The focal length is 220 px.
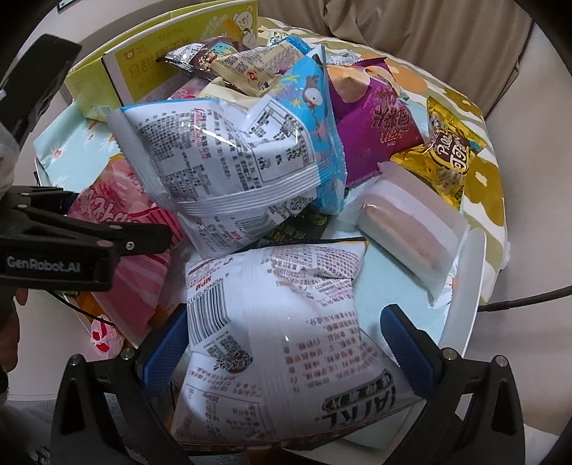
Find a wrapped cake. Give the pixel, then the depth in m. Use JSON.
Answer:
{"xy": [408, 229], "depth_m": 0.129}

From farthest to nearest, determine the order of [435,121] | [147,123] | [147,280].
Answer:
[435,121], [147,280], [147,123]

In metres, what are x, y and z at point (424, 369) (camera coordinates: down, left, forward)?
(0.048, -0.053, 0.061)

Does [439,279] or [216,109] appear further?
[439,279]

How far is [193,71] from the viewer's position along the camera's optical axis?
0.548ft

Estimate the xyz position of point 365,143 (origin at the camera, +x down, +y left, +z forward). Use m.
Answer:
(-0.077, -0.061, 0.148)

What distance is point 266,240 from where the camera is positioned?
0.474 feet

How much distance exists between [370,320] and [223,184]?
121 mm

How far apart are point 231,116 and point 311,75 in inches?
1.61

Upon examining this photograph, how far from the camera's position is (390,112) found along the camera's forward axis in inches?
5.29

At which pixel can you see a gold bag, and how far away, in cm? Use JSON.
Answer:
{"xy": [450, 150], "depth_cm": 14.5}

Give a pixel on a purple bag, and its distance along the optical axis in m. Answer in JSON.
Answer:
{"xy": [375, 122], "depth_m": 0.137}

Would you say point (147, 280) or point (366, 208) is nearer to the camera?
point (147, 280)

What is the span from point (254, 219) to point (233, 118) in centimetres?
4.7

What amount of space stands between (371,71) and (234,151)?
5.94 inches

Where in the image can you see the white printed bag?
(286, 340)

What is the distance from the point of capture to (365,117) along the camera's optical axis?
5.16 inches

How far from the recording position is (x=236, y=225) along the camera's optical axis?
0.331 ft

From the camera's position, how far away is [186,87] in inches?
6.61

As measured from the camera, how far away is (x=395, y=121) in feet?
0.471

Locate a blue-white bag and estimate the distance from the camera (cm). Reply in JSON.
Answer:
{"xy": [243, 157], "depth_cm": 7.7}

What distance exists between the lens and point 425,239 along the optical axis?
126 mm
